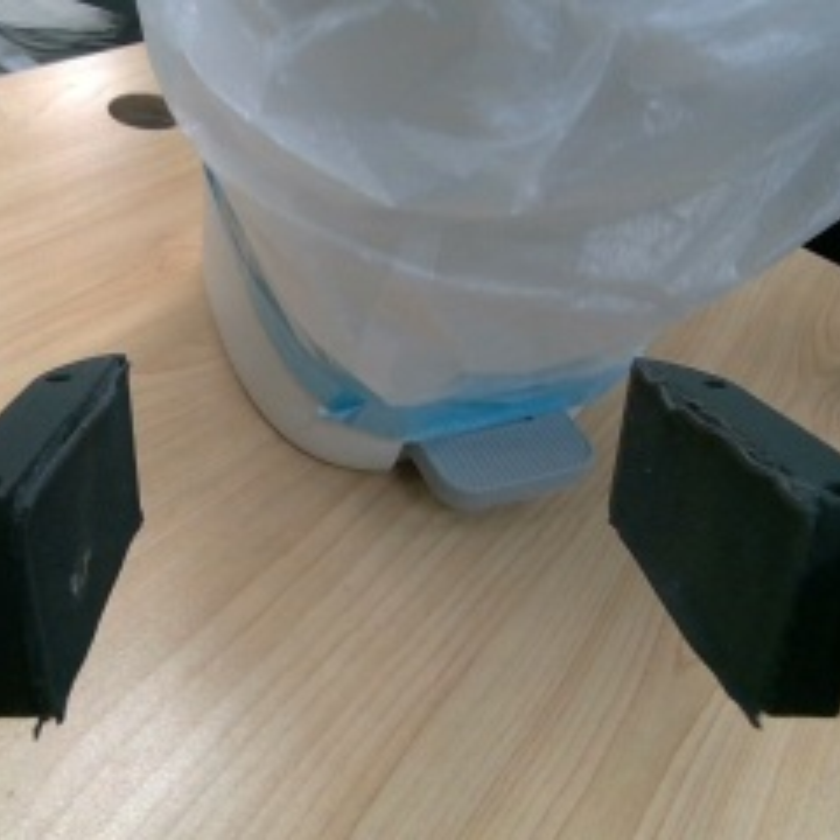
Prompt: How wide does the grey foot pedal measure in inches?
Response: Approximately 1.2 inches.

Prompt: What depth does the camera see the grey foot pedal at in inches?
Response: Its depth is about 11.0 inches.

